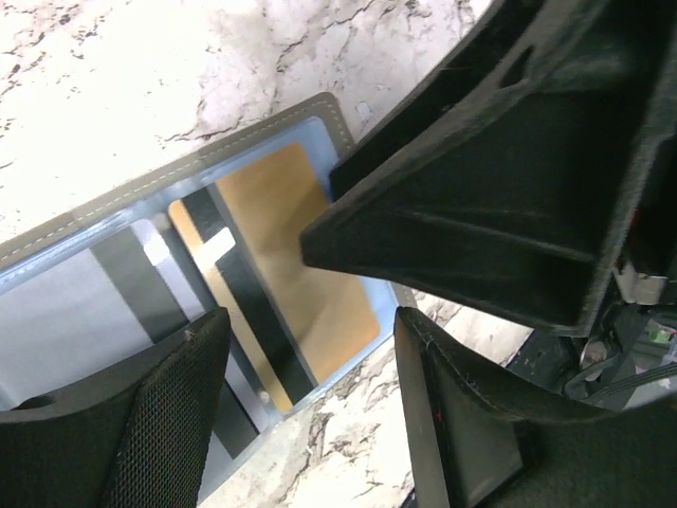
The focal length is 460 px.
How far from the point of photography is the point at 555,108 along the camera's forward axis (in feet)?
0.314

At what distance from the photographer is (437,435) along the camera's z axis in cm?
9.5

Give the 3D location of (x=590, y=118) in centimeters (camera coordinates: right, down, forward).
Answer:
(5.2, -2.8, 9.4)

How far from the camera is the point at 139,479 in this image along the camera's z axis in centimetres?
7.8

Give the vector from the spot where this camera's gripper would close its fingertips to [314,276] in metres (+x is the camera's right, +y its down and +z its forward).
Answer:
(0.000, -0.012, 0.024)

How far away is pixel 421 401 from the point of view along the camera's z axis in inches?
4.31

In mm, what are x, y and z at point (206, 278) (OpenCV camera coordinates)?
(-43, 8, 150)

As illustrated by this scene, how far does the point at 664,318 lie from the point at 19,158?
39.7 cm

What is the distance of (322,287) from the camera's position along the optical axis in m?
0.176

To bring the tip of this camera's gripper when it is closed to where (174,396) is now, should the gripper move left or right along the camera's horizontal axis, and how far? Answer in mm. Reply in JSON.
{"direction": "left", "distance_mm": 26}

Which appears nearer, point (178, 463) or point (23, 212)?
point (178, 463)

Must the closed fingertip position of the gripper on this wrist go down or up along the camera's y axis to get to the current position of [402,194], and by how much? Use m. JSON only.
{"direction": "up", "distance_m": 0.036}

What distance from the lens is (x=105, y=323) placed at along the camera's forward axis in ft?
0.438

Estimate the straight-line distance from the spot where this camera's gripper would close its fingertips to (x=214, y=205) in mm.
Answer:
49

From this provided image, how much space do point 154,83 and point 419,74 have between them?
0.369 ft

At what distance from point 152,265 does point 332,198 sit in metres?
0.069

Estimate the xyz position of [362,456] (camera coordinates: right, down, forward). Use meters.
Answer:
(0.011, 0.092, 0.206)

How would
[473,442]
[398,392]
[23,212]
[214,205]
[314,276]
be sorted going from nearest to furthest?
1. [473,442]
2. [23,212]
3. [214,205]
4. [314,276]
5. [398,392]

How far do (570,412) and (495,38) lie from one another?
105 mm

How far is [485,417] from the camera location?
6.7 cm

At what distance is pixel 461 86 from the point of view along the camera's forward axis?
0.453ft

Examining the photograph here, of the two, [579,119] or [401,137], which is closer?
[579,119]

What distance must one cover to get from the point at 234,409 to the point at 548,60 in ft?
0.450

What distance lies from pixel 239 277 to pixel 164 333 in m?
0.030

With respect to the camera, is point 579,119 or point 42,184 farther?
point 42,184

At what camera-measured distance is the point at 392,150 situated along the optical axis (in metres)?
0.156

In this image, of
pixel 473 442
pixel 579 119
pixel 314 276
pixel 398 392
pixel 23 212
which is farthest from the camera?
pixel 398 392
